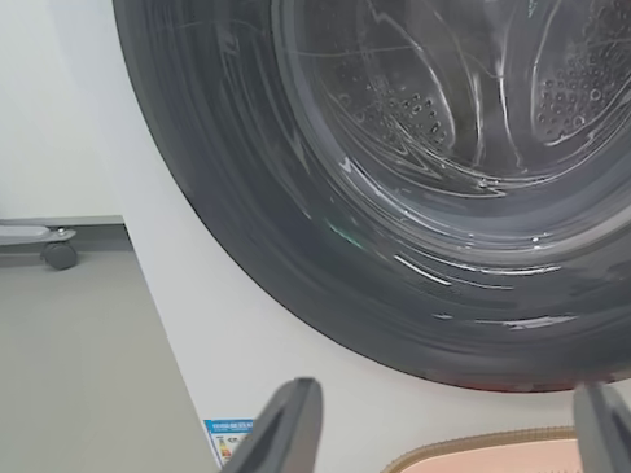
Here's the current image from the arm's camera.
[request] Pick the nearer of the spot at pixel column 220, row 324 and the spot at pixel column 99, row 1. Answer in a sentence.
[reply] The nearer to the camera, of the spot at pixel column 220, row 324 and the spot at pixel column 99, row 1, is the spot at pixel column 99, row 1.
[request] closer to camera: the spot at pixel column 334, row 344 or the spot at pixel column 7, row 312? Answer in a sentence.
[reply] Comparing the spot at pixel column 334, row 344 and the spot at pixel column 7, row 312, the smaller distance from the camera belongs to the spot at pixel column 334, row 344.
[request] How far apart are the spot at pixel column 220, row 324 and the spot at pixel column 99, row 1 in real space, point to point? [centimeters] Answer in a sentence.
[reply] From the spot at pixel column 220, row 324 to the spot at pixel column 99, row 1 it is 25.6 cm.
